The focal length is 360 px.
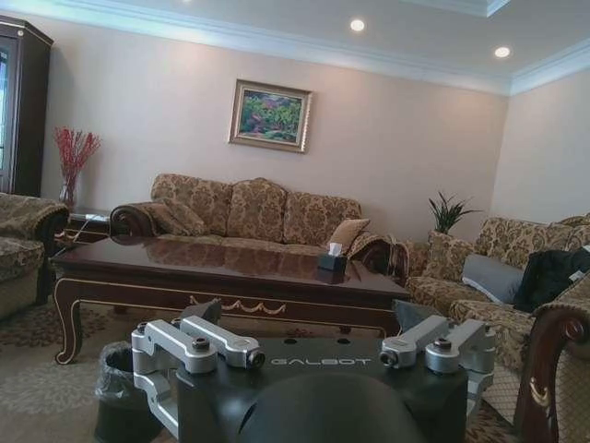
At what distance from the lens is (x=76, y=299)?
1.62m

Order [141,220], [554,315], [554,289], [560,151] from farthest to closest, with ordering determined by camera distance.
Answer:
[560,151]
[141,220]
[554,289]
[554,315]

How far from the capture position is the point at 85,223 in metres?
2.81

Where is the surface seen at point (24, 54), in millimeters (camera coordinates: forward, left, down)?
(3065, 2282, -1448)

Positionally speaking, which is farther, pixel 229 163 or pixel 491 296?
pixel 229 163

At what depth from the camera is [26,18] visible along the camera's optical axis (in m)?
3.39

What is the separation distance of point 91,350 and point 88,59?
295.3 centimetres

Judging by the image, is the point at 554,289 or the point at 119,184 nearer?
the point at 554,289

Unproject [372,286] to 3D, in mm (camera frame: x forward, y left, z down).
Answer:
(1837, -417, 319)

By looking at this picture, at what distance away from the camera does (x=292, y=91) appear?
12.085ft

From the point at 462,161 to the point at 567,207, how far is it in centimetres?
114.1

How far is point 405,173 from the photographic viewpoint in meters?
3.88

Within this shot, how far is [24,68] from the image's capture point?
3.08 meters

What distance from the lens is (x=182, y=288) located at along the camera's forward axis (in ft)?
5.47

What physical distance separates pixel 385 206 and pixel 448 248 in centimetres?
134.1

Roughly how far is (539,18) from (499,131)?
4.184ft

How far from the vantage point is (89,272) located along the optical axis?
5.297 ft
